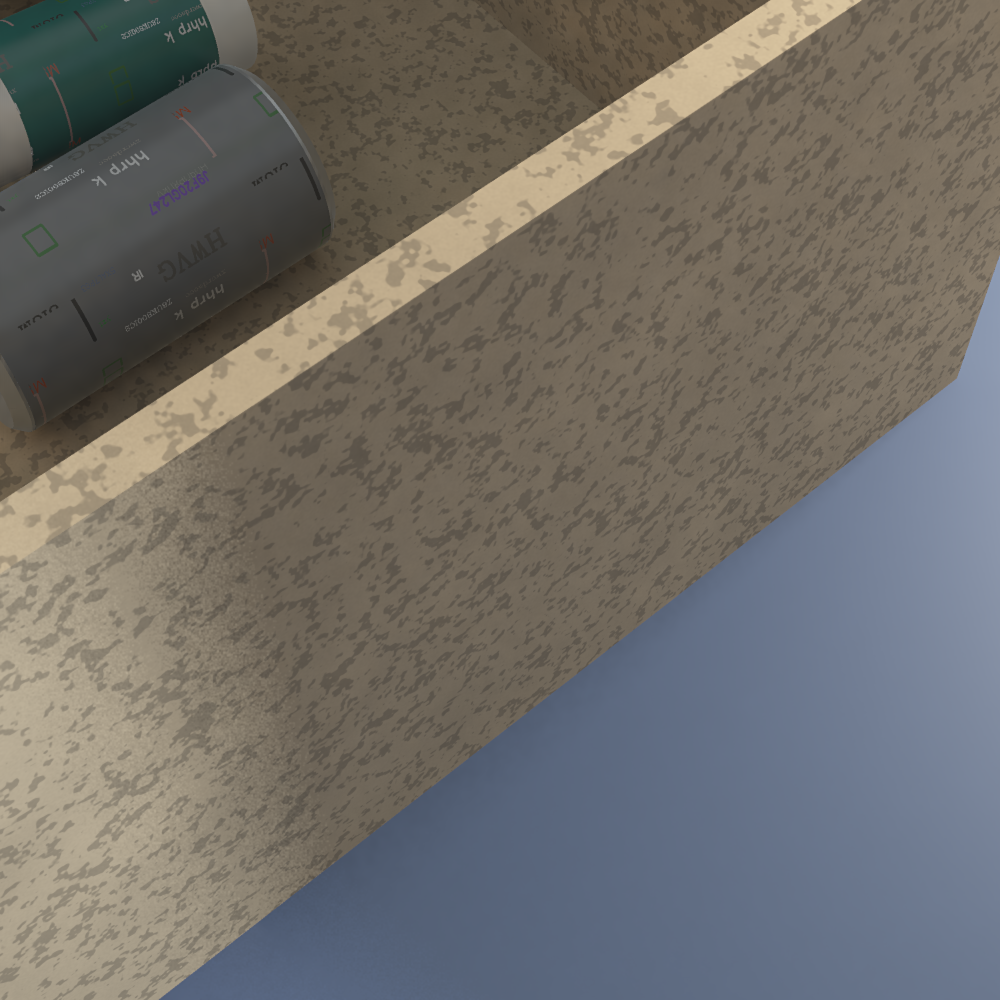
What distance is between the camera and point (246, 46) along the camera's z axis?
0.596 m

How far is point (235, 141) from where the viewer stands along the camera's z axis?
557 millimetres

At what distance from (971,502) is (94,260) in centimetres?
27.6

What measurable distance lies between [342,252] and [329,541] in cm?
25.7

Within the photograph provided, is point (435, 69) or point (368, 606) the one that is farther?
point (435, 69)

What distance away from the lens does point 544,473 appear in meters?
0.424

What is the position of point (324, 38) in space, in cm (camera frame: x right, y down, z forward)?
(-6.4, -16.8, 66.6)

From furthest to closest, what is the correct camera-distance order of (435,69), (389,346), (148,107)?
(435,69), (148,107), (389,346)

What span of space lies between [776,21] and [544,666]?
0.685 ft

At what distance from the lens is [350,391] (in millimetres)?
341

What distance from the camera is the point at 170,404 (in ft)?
1.056

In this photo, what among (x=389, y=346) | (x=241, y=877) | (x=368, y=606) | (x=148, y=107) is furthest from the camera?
(x=148, y=107)

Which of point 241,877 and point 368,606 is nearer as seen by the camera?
point 368,606

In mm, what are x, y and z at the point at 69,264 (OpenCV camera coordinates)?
(-126, -69, 536)

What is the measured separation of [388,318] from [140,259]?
0.765 ft

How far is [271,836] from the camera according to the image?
0.464 meters

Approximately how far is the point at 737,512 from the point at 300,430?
22.3 centimetres

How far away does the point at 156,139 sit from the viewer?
554 millimetres

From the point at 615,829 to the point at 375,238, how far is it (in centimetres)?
22.2

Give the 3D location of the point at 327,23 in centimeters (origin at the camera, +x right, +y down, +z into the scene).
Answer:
(-6.3, -17.4, 67.0)

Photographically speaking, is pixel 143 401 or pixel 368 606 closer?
pixel 368 606

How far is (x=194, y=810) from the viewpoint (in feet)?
1.383

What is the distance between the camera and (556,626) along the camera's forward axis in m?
0.498
